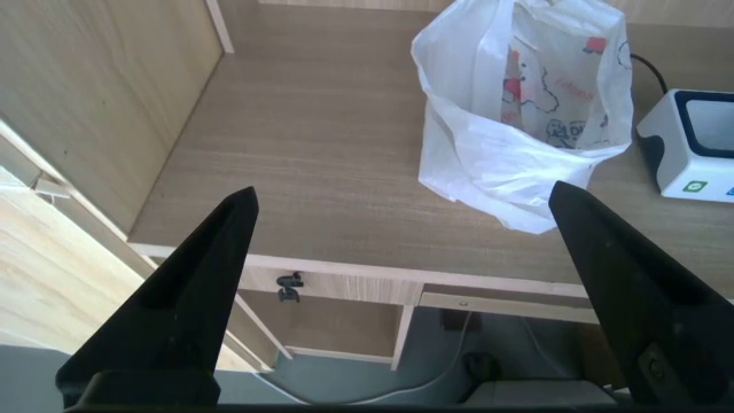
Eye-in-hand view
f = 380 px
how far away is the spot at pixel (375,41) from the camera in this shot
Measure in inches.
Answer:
22.6 inches
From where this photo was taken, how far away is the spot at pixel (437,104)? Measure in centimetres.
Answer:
38.9 centimetres
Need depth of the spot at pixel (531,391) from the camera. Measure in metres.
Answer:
0.952 metres
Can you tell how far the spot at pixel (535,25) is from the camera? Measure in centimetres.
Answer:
49.0 centimetres
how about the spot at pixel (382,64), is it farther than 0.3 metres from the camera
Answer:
Yes
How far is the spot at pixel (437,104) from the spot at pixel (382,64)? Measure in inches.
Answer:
7.5 inches
